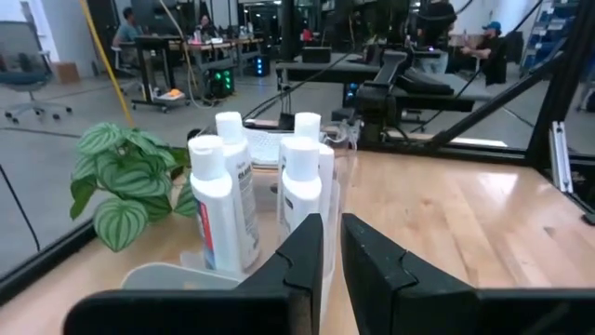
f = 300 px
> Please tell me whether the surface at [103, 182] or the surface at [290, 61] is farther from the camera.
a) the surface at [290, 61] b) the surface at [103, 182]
a)
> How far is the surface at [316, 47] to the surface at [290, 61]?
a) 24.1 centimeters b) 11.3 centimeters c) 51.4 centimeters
b)
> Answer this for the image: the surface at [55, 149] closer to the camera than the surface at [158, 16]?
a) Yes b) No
a)
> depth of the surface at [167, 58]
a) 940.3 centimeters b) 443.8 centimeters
b)
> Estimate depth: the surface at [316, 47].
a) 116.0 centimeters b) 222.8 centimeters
a)
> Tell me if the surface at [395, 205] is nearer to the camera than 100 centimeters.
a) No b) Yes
b)
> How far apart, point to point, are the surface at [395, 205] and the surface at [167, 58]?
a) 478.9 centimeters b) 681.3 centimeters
a)
